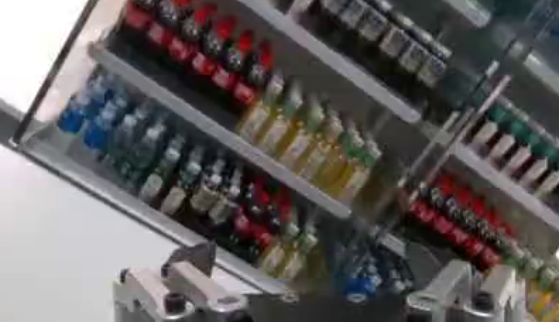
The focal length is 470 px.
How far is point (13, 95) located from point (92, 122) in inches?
31.60

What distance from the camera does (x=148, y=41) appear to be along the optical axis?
1260 millimetres

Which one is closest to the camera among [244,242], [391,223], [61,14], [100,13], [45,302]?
[45,302]

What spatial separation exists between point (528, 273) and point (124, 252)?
1454 millimetres

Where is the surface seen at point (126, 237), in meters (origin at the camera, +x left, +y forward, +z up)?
(0.181, 0.557, -0.090)

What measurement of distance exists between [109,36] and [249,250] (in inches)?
29.55

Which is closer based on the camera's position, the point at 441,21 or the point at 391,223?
the point at 391,223

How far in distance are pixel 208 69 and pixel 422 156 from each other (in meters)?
0.64

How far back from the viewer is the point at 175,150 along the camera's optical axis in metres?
1.40

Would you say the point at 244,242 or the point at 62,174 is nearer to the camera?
the point at 62,174

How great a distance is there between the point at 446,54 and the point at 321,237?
68.3 centimetres

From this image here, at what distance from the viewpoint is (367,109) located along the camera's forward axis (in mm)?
1678

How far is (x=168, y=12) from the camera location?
1.23 meters

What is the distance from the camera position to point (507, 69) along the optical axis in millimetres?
1191

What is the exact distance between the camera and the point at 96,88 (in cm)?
143.0

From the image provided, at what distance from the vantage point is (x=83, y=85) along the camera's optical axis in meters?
1.33

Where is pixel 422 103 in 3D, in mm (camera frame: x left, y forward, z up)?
(-435, 1399, 174)

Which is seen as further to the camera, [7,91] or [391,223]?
[7,91]

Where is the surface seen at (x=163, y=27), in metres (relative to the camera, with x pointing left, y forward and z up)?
(0.313, 1.241, 0.359)

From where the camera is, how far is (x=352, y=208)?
1.44 metres

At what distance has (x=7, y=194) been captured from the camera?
1.615ft

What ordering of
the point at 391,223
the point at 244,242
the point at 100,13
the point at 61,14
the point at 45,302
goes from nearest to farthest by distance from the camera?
the point at 45,302 < the point at 100,13 < the point at 391,223 < the point at 244,242 < the point at 61,14

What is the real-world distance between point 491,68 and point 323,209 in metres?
0.68
